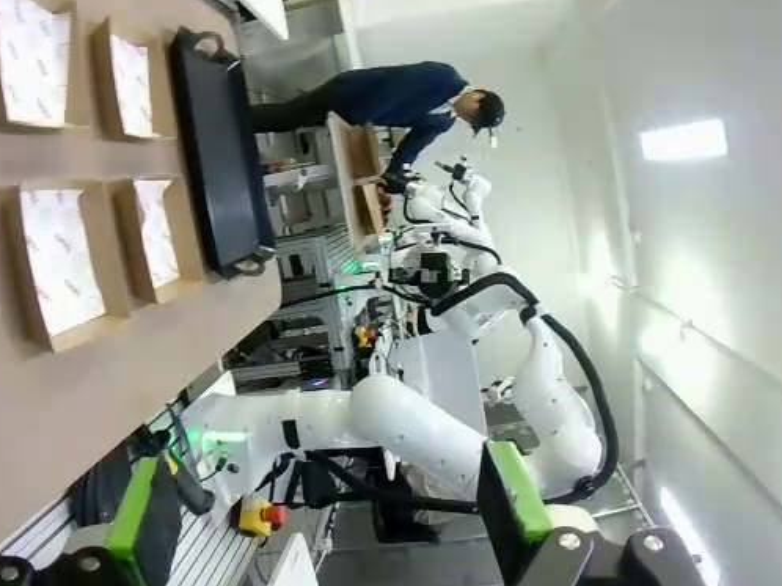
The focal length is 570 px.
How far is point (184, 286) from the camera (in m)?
0.71
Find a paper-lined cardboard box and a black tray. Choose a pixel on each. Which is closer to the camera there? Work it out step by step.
Paper-lined cardboard box: at (33, 71), depth ≈ 45.5 cm
Black tray: at (208, 76), depth ≈ 87.7 cm
Comparison: 45.5 < 87.7
Answer: paper-lined cardboard box
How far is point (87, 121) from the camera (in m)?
0.53
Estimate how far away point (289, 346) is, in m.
2.58
